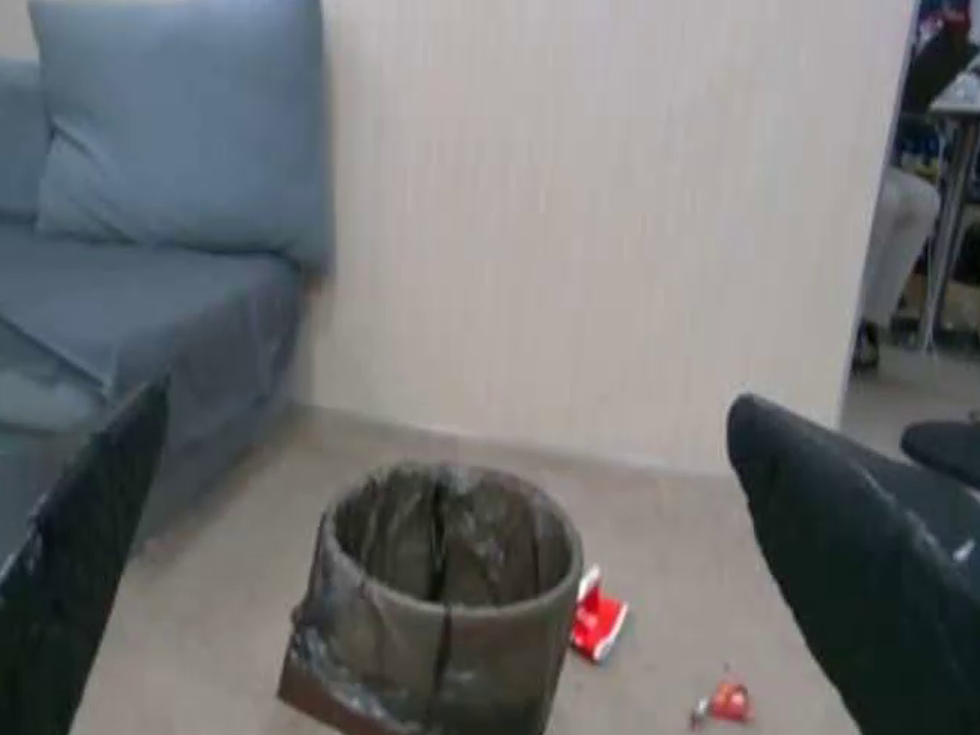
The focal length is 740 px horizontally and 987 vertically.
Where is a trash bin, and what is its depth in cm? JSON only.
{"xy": [434, 616], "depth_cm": 58.5}
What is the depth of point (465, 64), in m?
1.575
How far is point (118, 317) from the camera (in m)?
1.102
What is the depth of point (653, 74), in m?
1.497
